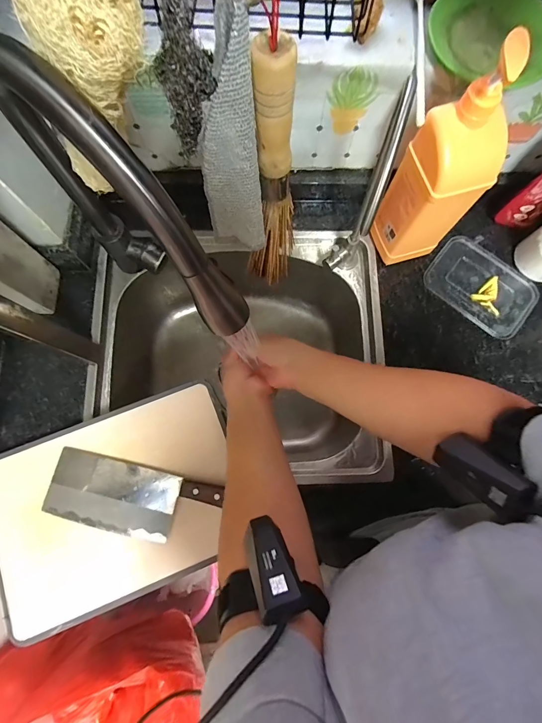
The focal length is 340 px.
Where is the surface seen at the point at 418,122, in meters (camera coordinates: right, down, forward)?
(0.166, -0.268, 0.381)

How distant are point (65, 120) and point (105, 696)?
68.0cm

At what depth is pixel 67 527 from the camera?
44.3 centimetres

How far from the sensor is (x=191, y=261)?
0.28m

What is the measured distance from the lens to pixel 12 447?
0.48 meters

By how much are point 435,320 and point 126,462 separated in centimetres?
51.4

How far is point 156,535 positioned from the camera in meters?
0.44

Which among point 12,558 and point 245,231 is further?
point 12,558

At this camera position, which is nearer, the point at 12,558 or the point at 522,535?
the point at 522,535

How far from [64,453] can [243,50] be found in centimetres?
49.4

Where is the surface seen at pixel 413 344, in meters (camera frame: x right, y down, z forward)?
(0.227, -0.026, 0.539)

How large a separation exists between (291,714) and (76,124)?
14.25 inches

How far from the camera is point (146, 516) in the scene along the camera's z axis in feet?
1.47

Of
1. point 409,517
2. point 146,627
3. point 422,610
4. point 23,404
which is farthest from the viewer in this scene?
point 146,627

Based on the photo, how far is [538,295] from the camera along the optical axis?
0.56m

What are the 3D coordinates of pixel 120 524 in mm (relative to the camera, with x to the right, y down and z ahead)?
(-198, 214, 447)

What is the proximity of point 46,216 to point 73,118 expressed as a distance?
0.32m

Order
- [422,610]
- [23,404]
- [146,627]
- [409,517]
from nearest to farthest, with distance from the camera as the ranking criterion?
[422,610], [409,517], [23,404], [146,627]

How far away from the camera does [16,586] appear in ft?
1.40

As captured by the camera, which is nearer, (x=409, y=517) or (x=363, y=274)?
(x=409, y=517)

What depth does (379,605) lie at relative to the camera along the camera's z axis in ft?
0.70

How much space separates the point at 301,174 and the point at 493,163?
0.27 metres

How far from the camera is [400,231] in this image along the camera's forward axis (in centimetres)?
49.0
